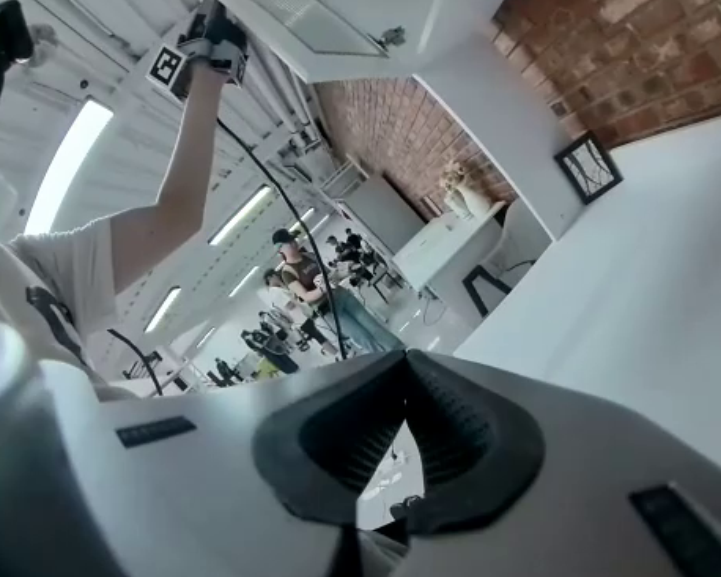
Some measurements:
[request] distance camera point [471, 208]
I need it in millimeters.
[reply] 1043
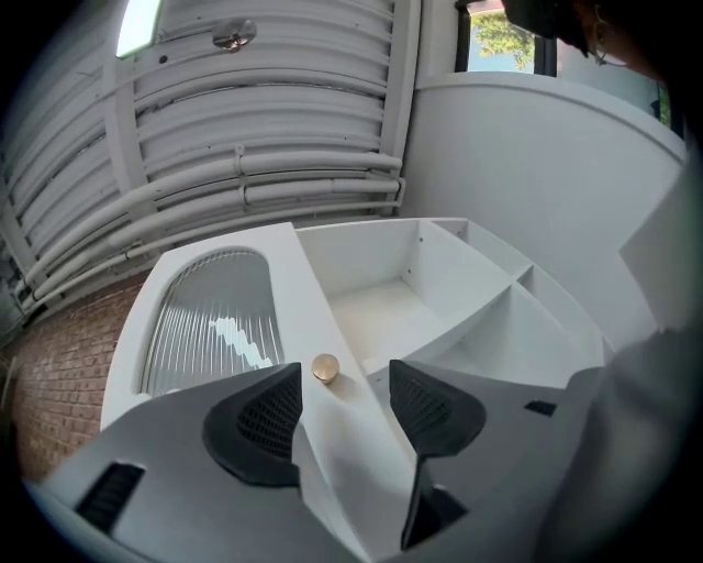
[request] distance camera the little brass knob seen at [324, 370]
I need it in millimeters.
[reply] 114
